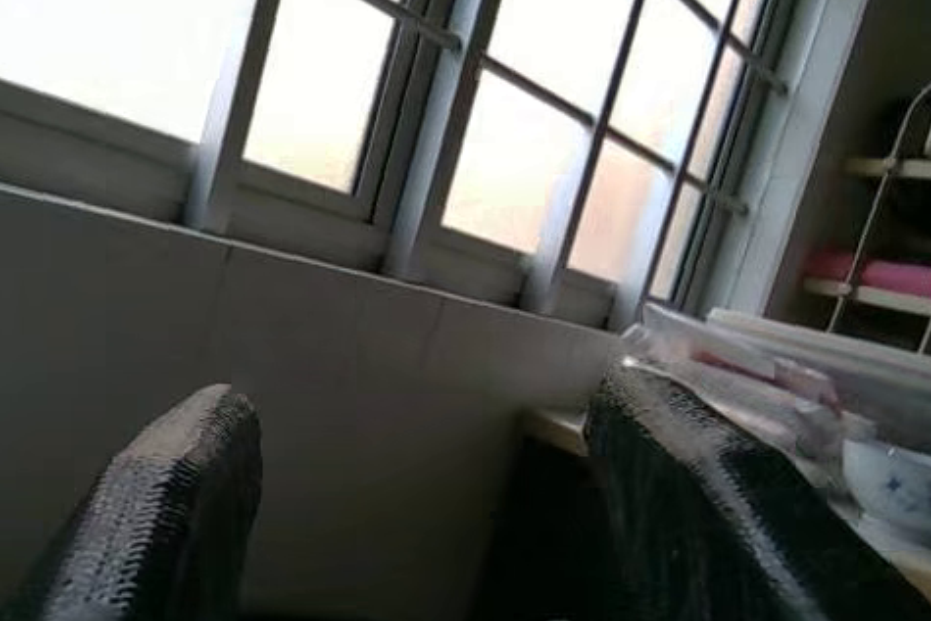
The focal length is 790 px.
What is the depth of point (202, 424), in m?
0.086
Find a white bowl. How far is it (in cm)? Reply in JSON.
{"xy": [930, 498], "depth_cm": 56.4}
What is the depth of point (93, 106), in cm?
50.7
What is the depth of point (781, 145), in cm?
101.2
